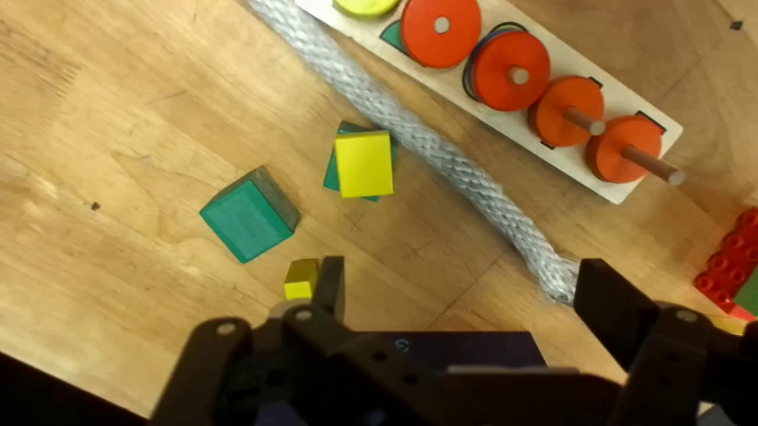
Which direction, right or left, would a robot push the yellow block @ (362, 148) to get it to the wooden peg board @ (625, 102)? Right.
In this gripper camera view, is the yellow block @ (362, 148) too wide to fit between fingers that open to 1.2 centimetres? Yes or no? Yes.
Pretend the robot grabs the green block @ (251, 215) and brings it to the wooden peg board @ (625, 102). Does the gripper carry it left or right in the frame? Right.
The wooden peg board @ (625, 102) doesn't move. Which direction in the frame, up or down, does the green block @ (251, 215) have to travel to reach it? Up.
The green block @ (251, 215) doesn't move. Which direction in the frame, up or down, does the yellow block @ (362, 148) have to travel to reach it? Down.
